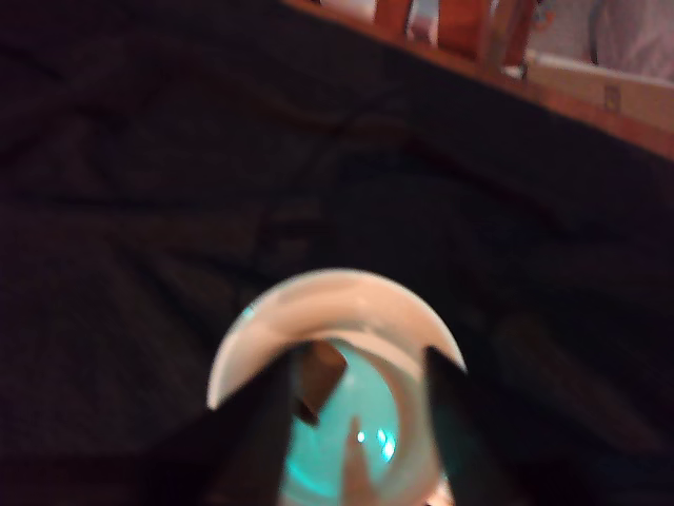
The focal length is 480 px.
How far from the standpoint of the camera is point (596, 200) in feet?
0.955

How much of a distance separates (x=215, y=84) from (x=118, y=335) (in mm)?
179

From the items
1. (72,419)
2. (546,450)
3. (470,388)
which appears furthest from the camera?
(72,419)

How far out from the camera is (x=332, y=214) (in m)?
0.283

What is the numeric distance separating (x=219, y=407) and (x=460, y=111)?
278mm

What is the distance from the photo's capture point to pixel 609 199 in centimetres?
29.2

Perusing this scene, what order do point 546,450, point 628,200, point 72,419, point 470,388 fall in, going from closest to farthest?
point 546,450, point 470,388, point 72,419, point 628,200

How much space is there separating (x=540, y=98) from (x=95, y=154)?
294mm

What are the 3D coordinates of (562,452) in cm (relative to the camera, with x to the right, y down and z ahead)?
(3.7, 3.2, 7.8)

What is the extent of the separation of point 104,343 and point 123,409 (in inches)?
1.42

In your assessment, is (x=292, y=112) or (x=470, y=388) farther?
(x=292, y=112)

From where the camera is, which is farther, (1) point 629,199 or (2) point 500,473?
(1) point 629,199

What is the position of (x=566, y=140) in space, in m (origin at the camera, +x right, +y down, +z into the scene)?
(0.149, -0.073, 0.312)

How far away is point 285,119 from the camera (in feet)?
1.032

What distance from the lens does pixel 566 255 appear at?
0.273 m

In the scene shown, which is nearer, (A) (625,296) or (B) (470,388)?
(B) (470,388)

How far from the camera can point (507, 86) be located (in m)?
0.334

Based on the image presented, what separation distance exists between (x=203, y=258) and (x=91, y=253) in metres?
0.062

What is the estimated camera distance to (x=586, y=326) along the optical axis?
10.01 inches

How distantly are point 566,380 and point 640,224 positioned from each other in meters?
0.112

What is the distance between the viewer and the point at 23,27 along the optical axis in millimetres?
347

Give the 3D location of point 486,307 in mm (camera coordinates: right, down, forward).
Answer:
(81, 29, 258)

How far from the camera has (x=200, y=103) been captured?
1.047 feet
